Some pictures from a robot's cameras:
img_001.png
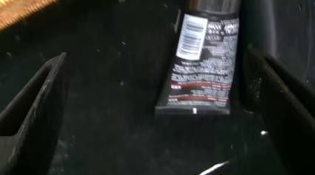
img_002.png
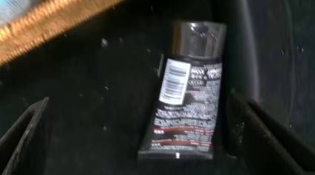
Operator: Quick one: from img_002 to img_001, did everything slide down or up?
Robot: up
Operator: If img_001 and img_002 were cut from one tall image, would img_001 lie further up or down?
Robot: down
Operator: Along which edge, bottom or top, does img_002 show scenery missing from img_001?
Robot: top
